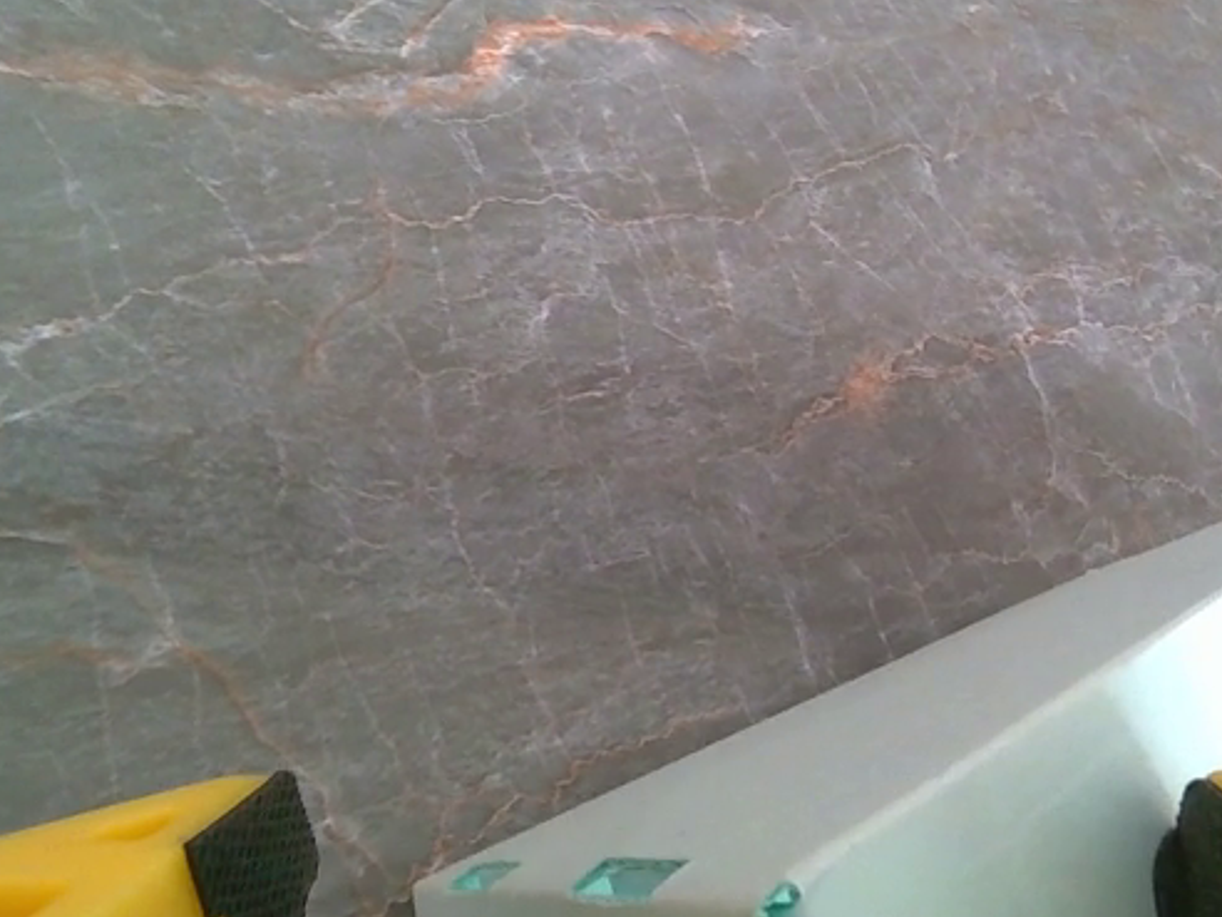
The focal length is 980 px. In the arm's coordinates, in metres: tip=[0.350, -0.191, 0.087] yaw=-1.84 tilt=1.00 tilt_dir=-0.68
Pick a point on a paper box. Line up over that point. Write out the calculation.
Paper box: pixel (897, 871)
Where the gripper would land: (735, 826)
Error right in the image ~ 0.004 m
Error up in the image ~ -0.004 m
Image right, in the arm's axes = (cos(yaw), sin(yaw)) = (cos(-1.84), sin(-1.84)) = (-0.266, -0.964)
Image up, in the arm's axes = (-sin(yaw), cos(yaw)) = (0.964, -0.266)
Move = error right * image right + error up * image up = 0.004 * (-0.266, -0.964) + (-0.004) * (0.964, -0.266) = (-0.005, -0.003) m
New position = tip + move = (0.350, -0.191) + (-0.005, -0.003) = (0.345, -0.194) m
Distance to move = sqrt((-0.005)**2 + (-0.003)**2) = 0.006 m
Lined up already (within 0.02 m)? 0.006 < 0.02, so yes
